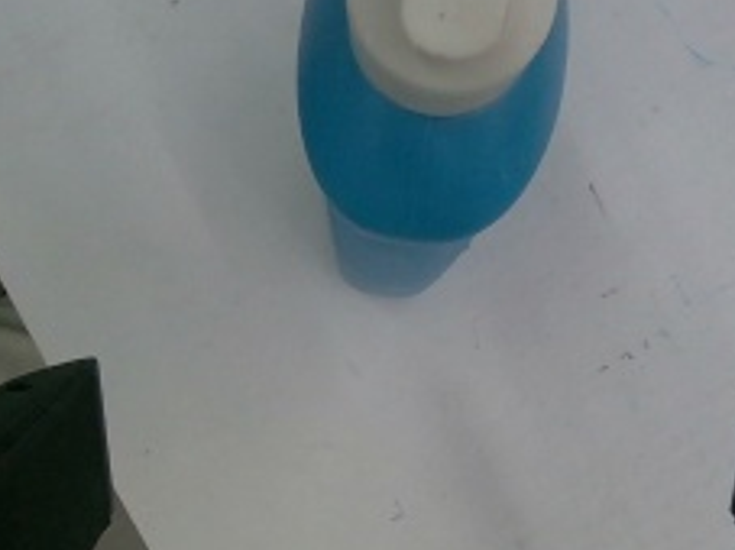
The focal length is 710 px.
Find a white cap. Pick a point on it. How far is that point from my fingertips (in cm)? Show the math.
Where the fingertips would meet: pixel (410, 389), depth ~ 11.2 cm
White cap: pixel (448, 17), depth ~ 10.0 cm
Ahead = object depth - fingertip depth = 10.0 - 11.2 = -1.2 cm
Right of the fingertips ~ 0.4 cm
Down from the fingertips ~ -5.4 cm
Total distance = sqrt(ahead**2 + right**2 + down**2) = sqrt((-1.2)**2 + 0.4**2 + (-5.4)**2) = 5.5 cm
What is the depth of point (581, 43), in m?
0.295
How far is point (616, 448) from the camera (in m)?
0.299
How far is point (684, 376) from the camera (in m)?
0.299
